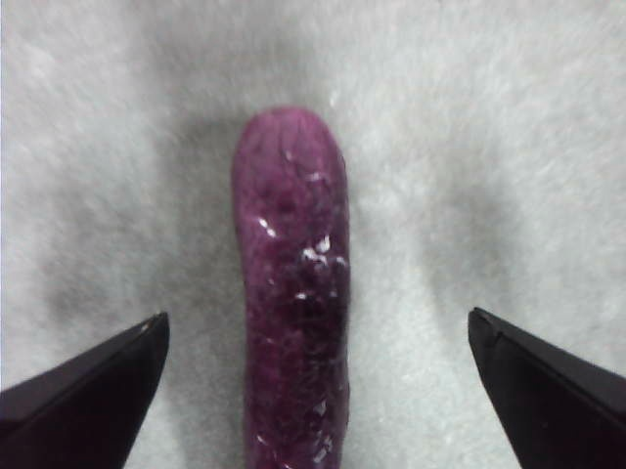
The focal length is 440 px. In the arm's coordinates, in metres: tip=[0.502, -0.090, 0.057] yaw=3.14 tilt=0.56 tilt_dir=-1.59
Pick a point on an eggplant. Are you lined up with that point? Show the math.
Eggplant: at (294, 294)
Where the gripper would land: (320, 324)
Gap right in the picture ~ -0.008 m
Gap up in the picture ~ 0.009 m
Picture right, in the arm's axes = (cos(yaw), sin(yaw)) = (cos(3.14), sin(3.14)) = (-1.000, 0.002)
Picture up, in the arm's axes = (-sin(yaw), cos(yaw)) = (-0.002, -1.000)
Move = gap right * picture right + gap up * picture up = -0.008 * (-1.000, 0.002) + 0.009 * (-0.002, -1.000) = (0.008, -0.009) m
New position = tip + move = (0.502, -0.090) + (0.008, -0.009) = (0.510, -0.099) m
Length of the move = sqrt(0.008**2 + (-0.009)**2) = 0.012 m
Lined up (within 0.02 m)? 0.012 < 0.02, so yes
